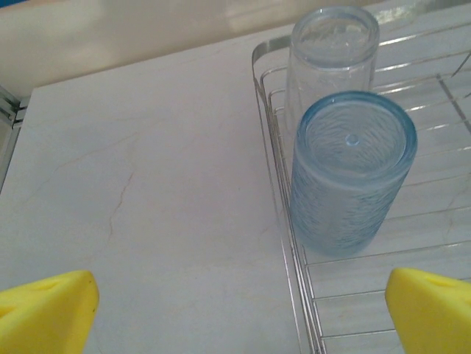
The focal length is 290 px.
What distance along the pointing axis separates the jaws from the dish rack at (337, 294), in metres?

Roughly 0.129 m

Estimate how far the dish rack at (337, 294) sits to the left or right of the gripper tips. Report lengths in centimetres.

9.4 cm to the right

